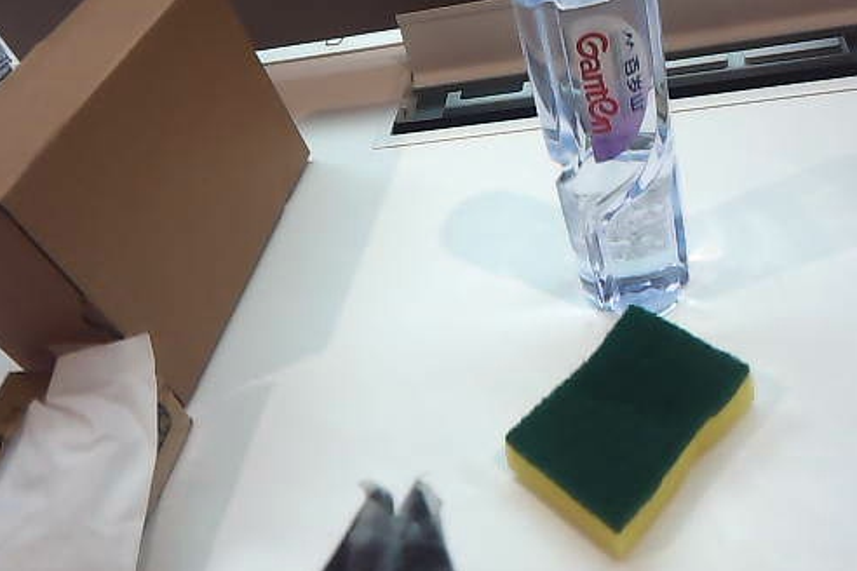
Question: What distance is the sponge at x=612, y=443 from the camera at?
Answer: 363 mm

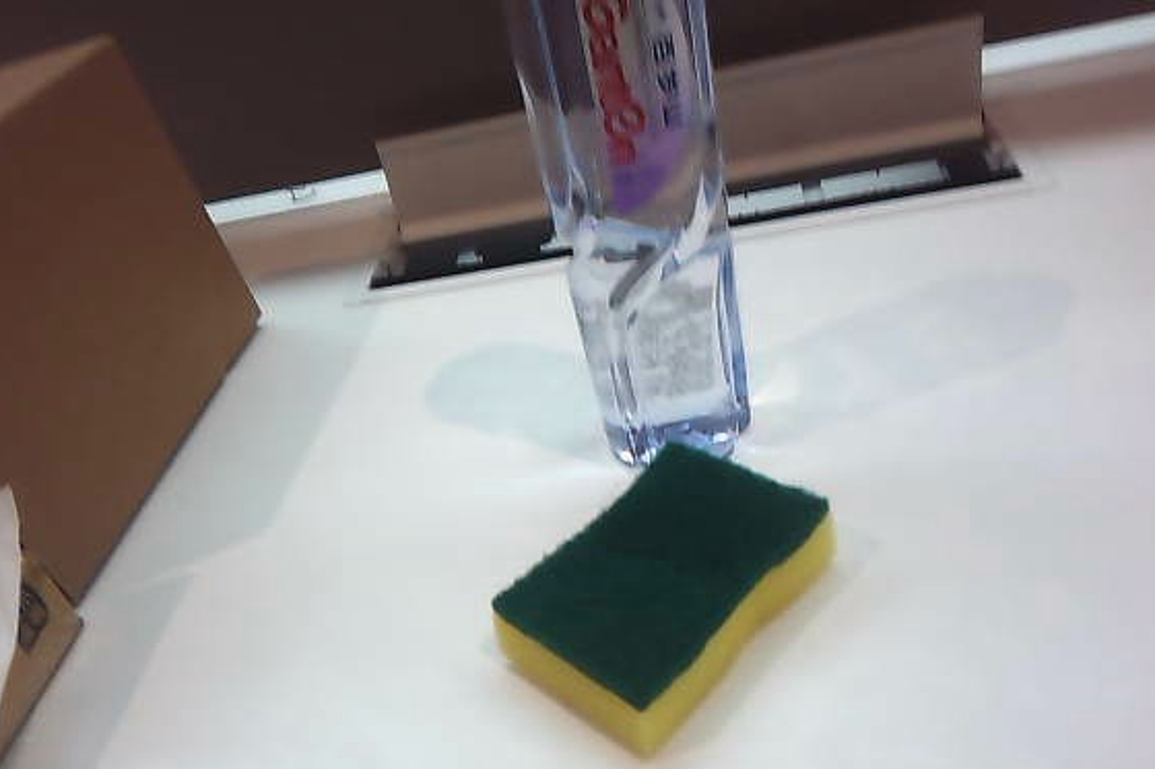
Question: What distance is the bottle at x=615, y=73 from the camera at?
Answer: 282 mm

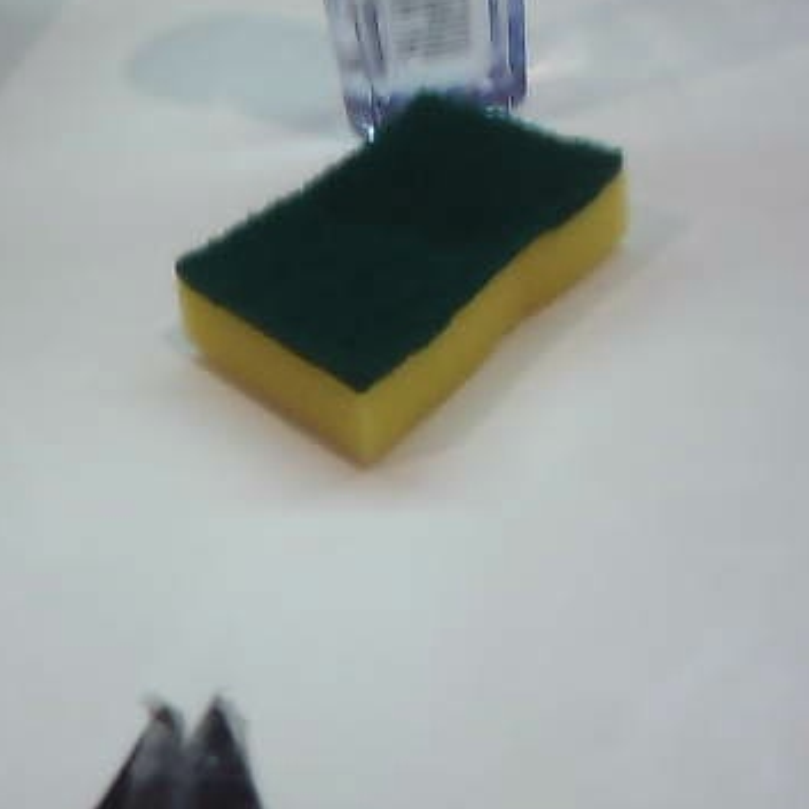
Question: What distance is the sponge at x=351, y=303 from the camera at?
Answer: 250 mm

